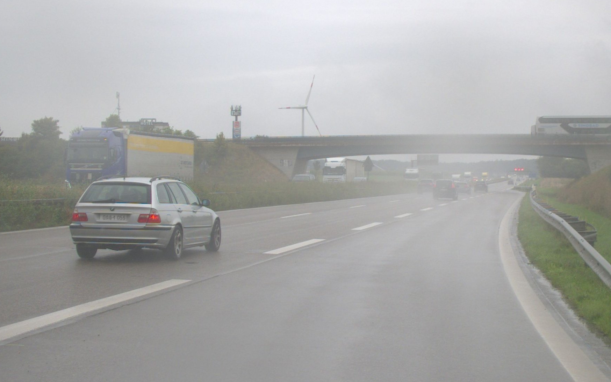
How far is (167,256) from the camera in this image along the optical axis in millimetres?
18509

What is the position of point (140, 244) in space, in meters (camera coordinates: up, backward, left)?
(-0.82, -18.38, 2.54)

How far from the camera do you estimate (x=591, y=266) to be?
1963cm

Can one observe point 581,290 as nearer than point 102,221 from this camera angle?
Yes

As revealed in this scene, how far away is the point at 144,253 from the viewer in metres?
18.4

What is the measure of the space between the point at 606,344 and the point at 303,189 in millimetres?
57421

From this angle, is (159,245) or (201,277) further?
(159,245)

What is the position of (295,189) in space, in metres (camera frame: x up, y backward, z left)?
(0.05, -67.12, 0.53)

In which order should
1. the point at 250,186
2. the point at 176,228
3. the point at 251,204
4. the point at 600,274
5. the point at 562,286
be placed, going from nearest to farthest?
1. the point at 562,286
2. the point at 600,274
3. the point at 176,228
4. the point at 251,204
5. the point at 250,186

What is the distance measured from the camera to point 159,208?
18972mm

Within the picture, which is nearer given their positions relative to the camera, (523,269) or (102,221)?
(102,221)

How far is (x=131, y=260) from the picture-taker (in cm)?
1844

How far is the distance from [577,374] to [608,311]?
4.10 meters

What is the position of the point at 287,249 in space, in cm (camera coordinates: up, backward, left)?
(-115, -2389, 35)

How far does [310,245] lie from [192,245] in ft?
16.3

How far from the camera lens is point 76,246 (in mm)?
18238

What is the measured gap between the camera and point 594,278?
18093 millimetres

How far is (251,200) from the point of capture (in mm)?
55649

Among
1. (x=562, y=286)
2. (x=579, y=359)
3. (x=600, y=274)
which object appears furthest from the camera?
(x=600, y=274)

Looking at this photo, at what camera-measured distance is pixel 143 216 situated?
18.5 metres

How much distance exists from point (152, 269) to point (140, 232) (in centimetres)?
60

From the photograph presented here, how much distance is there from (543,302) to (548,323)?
2.05 m

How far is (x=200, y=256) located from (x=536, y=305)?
778 cm
